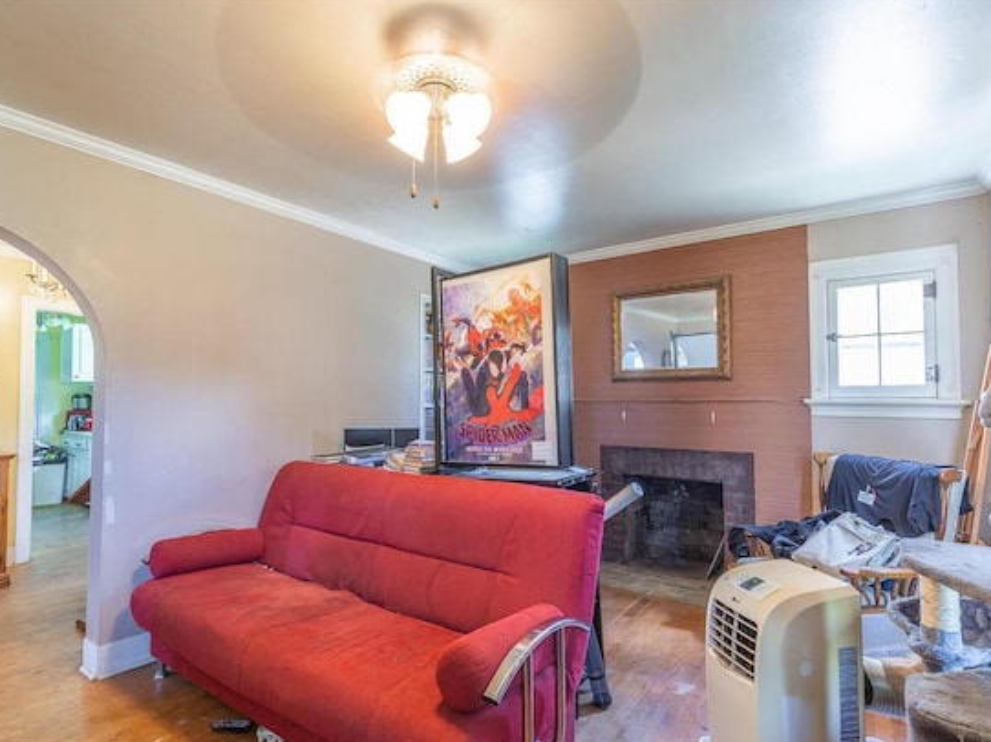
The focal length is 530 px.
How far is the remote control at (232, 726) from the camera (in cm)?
211.5
